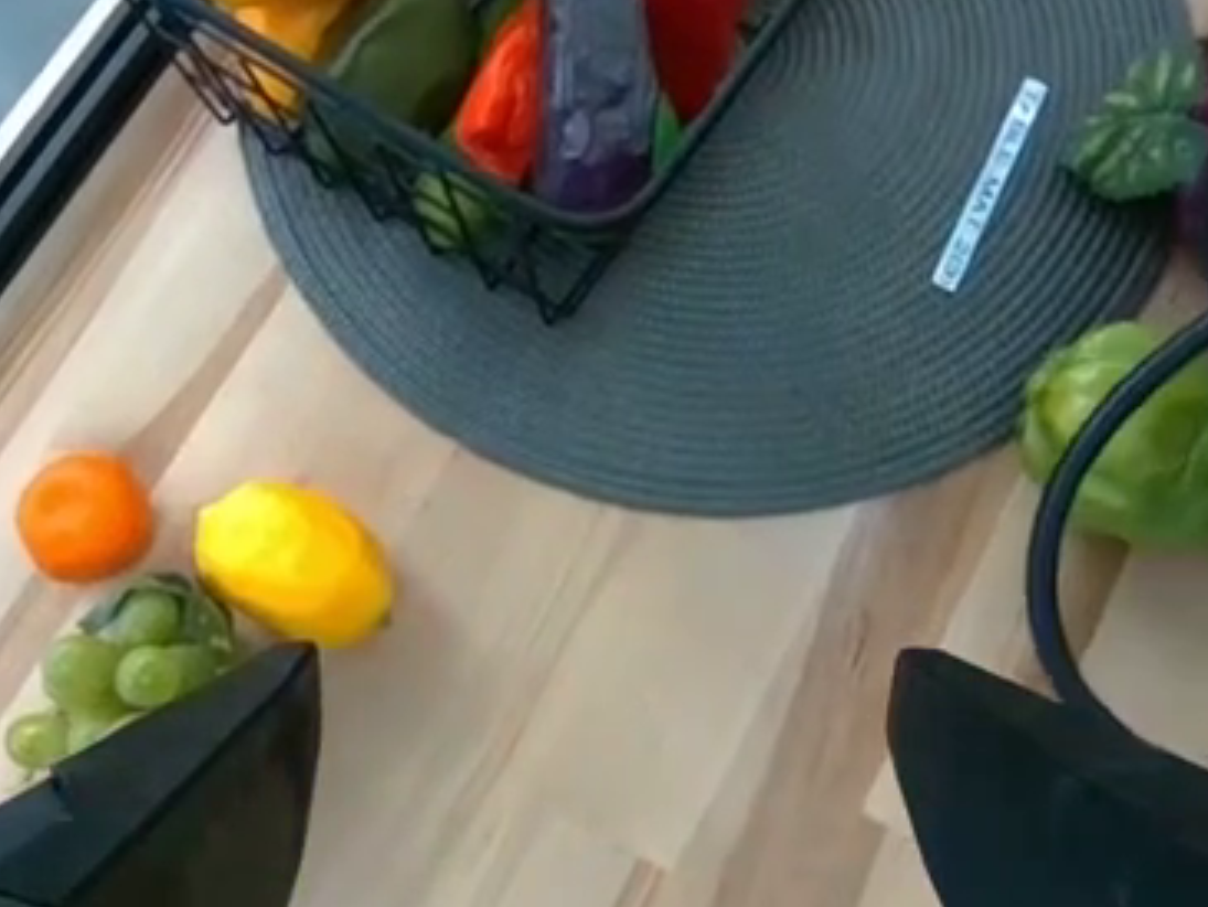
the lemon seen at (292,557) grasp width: 4.7 centimetres
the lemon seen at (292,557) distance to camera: 33.1 centimetres
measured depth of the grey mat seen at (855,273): 39.4 centimetres
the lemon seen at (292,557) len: 6.9 centimetres
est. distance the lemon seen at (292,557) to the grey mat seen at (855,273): 22.7 centimetres
